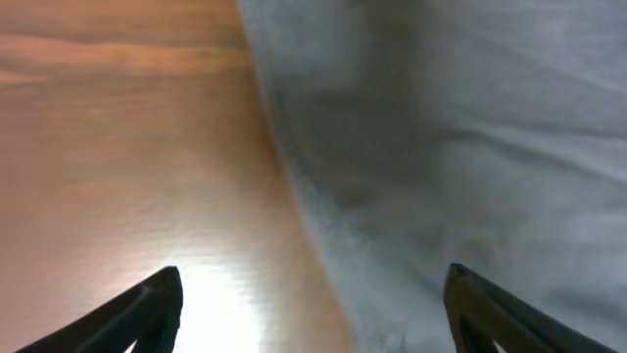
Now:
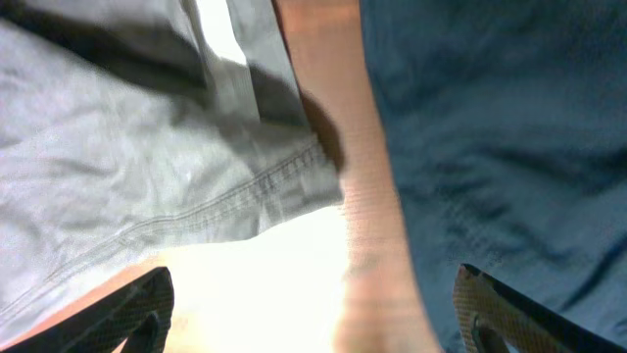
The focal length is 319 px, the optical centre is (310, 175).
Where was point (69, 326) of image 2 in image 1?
on the gripper
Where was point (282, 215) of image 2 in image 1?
hidden
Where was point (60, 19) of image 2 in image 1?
out of view
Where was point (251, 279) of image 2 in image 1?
out of view
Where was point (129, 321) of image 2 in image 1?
on the gripper
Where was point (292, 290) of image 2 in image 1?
out of view
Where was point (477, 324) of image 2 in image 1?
on the gripper
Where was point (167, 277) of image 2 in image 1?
on the gripper
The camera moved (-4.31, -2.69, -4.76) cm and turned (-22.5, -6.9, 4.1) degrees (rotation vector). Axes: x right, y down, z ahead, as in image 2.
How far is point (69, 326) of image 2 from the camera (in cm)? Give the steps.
Same point in image 1: it moves with the camera, so can't triangulate
Depth ≈ 6.1 cm
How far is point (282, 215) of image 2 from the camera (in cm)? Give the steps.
Same point in image 1: hidden, so can't triangulate
Depth ≈ 21.8 cm
